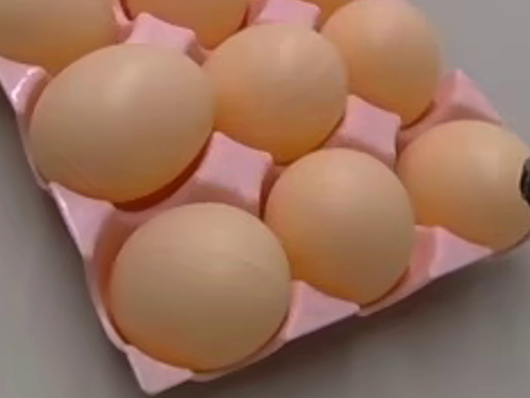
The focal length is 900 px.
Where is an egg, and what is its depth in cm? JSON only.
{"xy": [199, 292], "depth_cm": 19.9}
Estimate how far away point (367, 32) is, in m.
0.267
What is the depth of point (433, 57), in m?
0.270
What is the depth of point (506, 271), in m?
0.268
